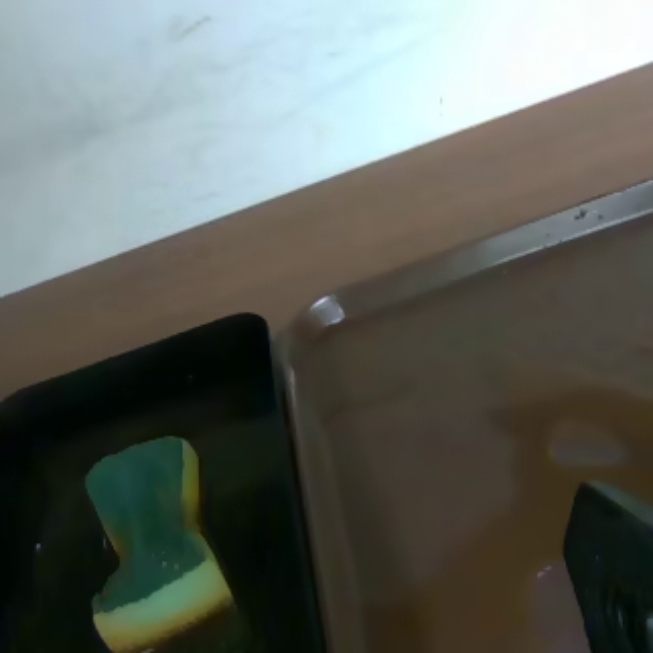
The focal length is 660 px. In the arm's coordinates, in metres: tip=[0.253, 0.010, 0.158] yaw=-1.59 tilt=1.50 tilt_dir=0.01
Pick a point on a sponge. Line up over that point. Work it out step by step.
Sponge: pixel (163, 595)
Where the gripper would land: below the picture
Error right in the picture ~ -0.090 m
Error up in the picture ~ 0.102 m
Picture right, in the arm's axes = (cos(yaw), sin(yaw)) = (cos(-1.59), sin(-1.59)) = (-0.019, -1.000)
Picture up, in the arm's axes = (-sin(yaw), cos(yaw)) = (1.000, -0.019)
Move = error right * picture right + error up * picture up = -0.090 * (-0.019, -1.000) + 0.102 * (1.000, -0.019) = (0.104, 0.088) m
New position = tip + move = (0.253, 0.010) + (0.104, 0.088) = (0.357, 0.098) m
Distance to move = sqrt(0.104**2 + 0.088**2) = 0.136 m
Already lined up (within 0.02 m)? 0.136 >= 0.02, so no
